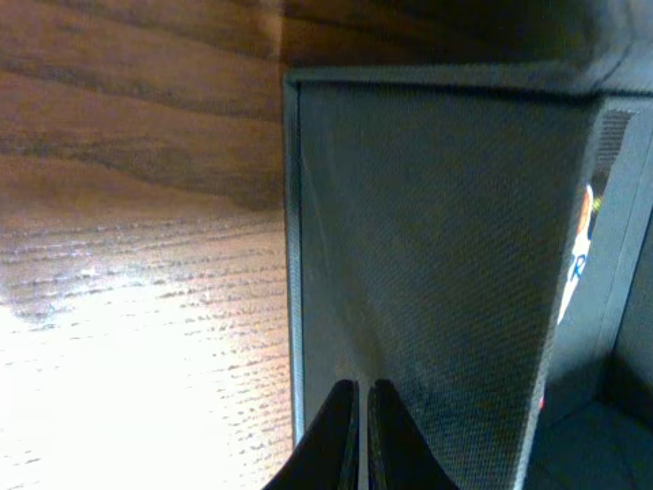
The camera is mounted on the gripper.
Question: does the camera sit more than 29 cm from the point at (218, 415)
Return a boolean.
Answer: false

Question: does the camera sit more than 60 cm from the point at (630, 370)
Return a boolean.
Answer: false

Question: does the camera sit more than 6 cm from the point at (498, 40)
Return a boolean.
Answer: true

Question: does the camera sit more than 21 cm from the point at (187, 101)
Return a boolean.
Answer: false

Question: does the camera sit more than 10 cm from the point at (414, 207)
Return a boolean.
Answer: false

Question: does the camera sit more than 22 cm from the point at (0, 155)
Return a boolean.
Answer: false

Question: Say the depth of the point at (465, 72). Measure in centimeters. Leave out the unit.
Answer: 6.6

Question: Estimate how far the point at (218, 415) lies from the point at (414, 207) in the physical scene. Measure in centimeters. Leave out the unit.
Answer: 9.4

